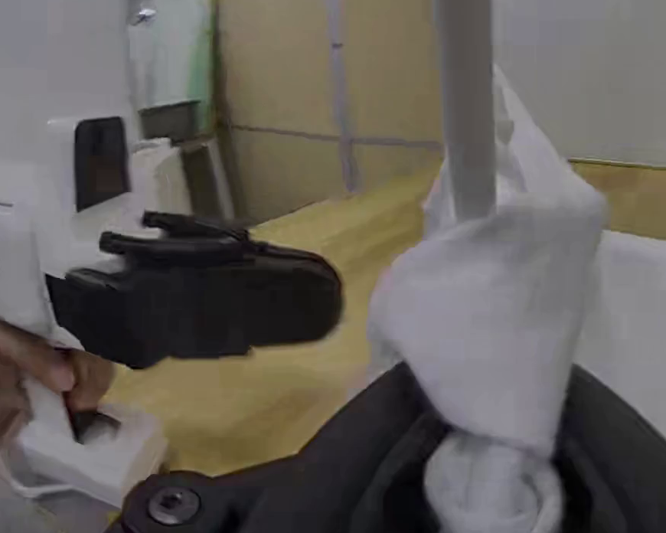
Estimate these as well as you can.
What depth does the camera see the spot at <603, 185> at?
54 cm.
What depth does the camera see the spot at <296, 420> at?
29 cm.
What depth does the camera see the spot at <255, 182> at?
190 cm.
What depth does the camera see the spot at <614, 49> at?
52 cm.
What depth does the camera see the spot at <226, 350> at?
19 cm.
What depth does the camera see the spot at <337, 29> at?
108 cm.
